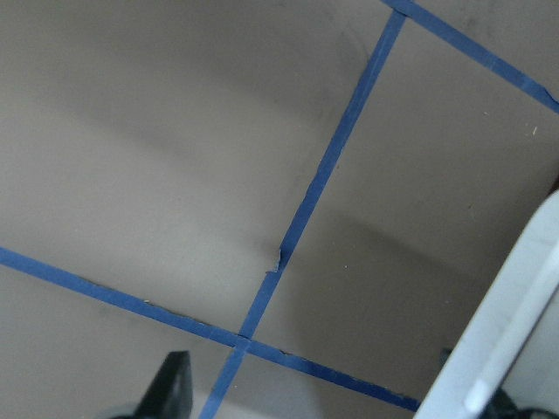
The distance from the camera to the spot at pixel column 93, row 52 is 23.0 cm.
The distance from the camera to the spot at pixel column 325, row 275 is 27.9 cm.
The distance from the camera to the spot at pixel column 490, row 103 is 27.6 cm.
The distance from the camera to the spot at pixel column 226, row 387 is 28.1 cm.
